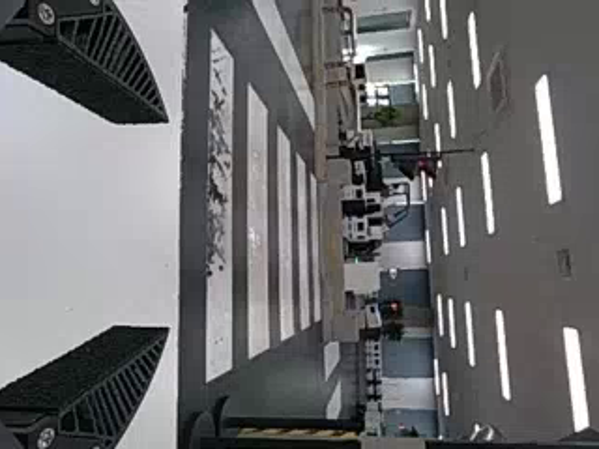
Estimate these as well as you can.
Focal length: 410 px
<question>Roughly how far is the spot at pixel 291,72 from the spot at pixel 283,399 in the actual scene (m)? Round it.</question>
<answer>about 3.8 meters</answer>
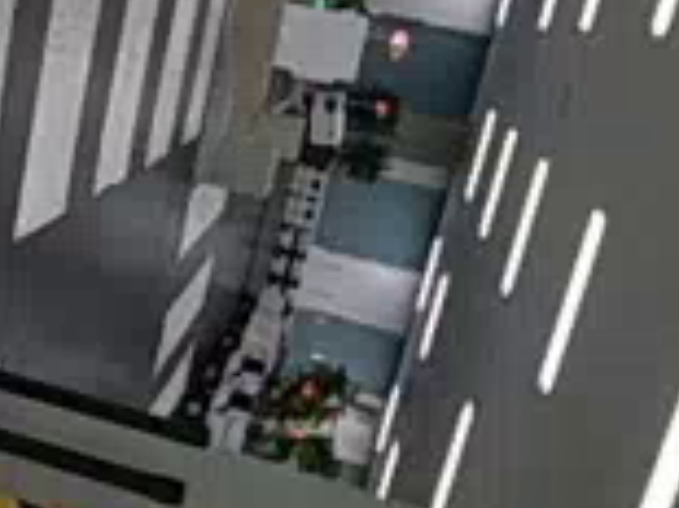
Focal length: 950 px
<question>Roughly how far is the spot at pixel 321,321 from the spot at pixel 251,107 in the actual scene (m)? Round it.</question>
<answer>about 7.9 meters</answer>
